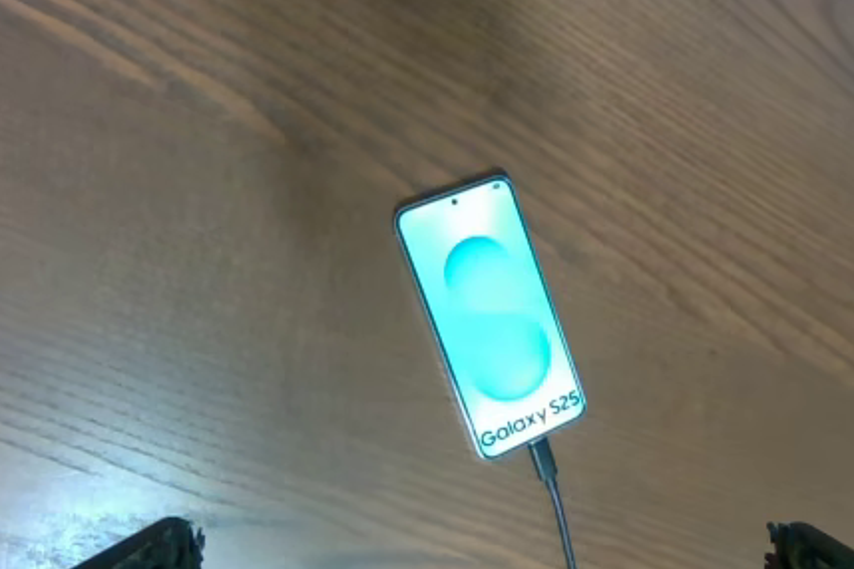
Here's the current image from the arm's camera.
Tell me whether the jaws would still fall short of the phone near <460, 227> once pushed 18 cm along their axis. Yes or no?
Yes
What lateral offset do the fingertips have to make up to be aligned with the phone? Use cm. A rough figure will do.
Left 1 cm
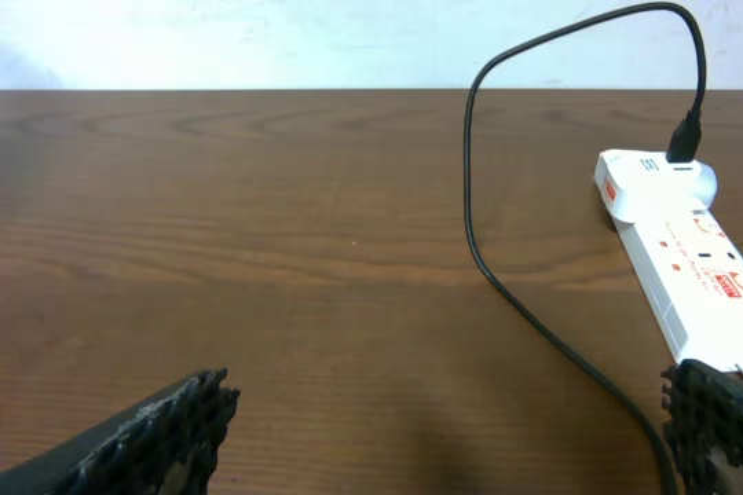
Tell me whether the jaws would still fall short of the charger near <725, 327> once pushed 20 cm along their axis. Yes or no?
No
What lateral offset do the fingertips have to make up to be aligned with the charger near <725, 327>? Use cm. A rough figure will do.
Right 15 cm
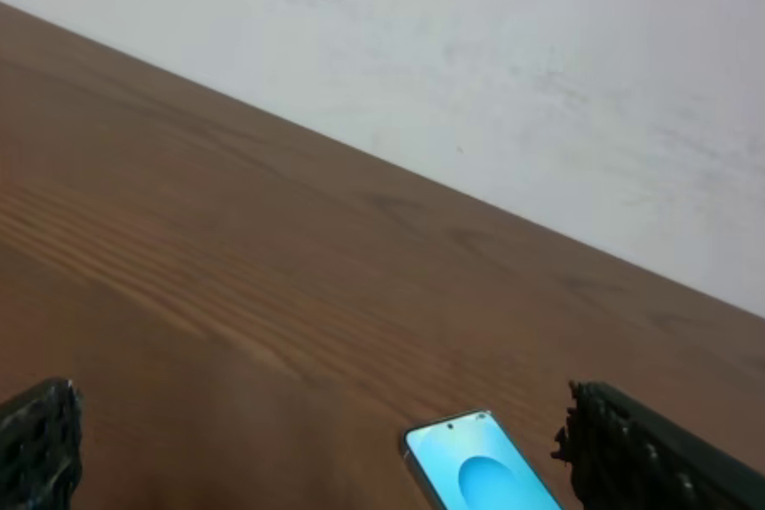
Tell me whether the jaws would still fall short of the phone once pushed 5.9 cm along their axis. Yes or no?
Yes
What lateral offset do the fingertips have to make up to be aligned with the phone? Use cm. A rough figure will do.
Right 8 cm
